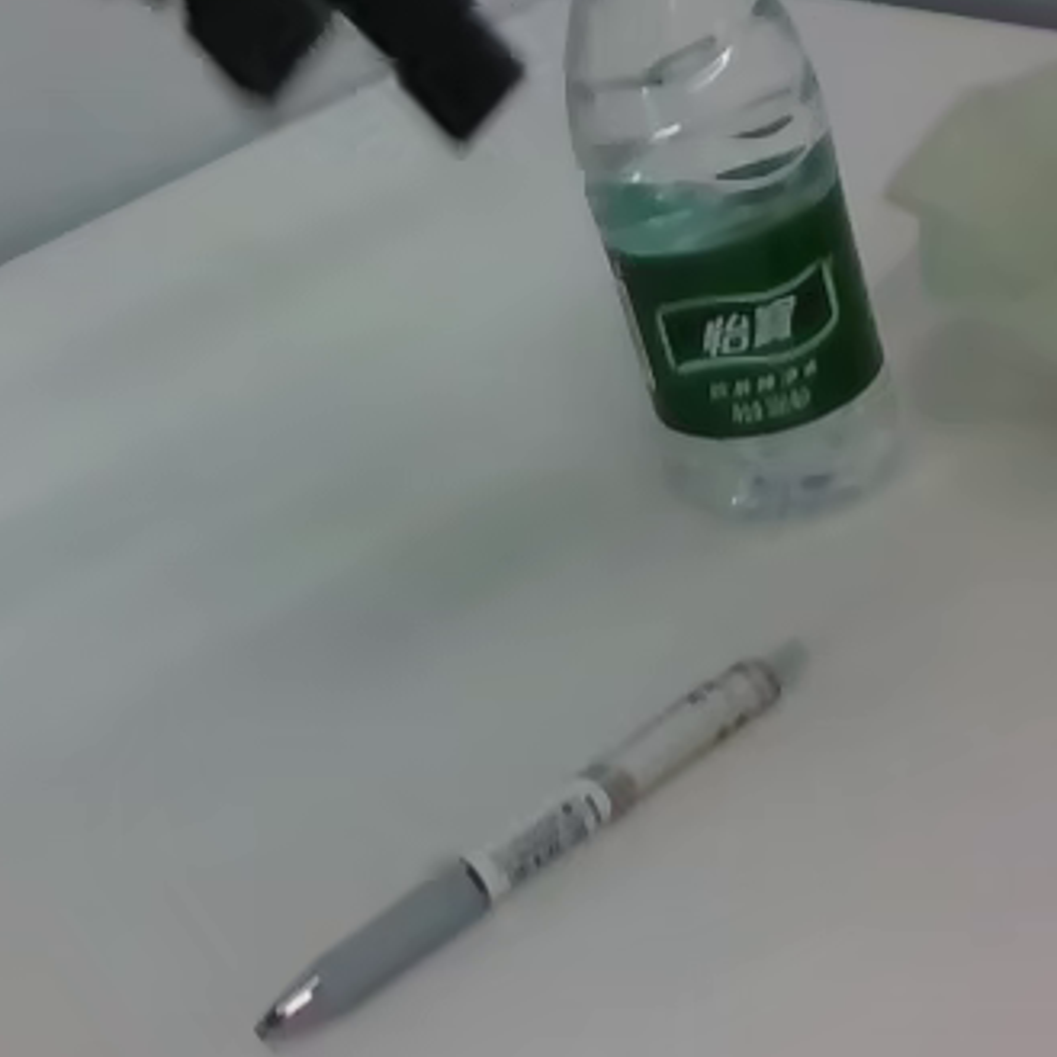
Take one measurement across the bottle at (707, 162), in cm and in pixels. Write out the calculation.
Actual span ≈ 5.7 cm
Edge pixels: (589, 192), (826, 133)
Apparent span = √((826 - 589)² + (192 - 133)²) = 244 px
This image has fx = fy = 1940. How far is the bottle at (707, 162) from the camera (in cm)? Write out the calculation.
Distance from the camera = focal length × actual span / apparent span = 1940 × 5.7 / 244 = 45.3 cm
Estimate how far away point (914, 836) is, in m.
0.389
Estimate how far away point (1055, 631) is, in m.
0.428
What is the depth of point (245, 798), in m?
0.479
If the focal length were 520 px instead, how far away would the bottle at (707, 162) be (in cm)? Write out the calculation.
Distance from the camera = focal length × actual span / apparent span = 520 × 5.7 / 244 = 12.1 cm
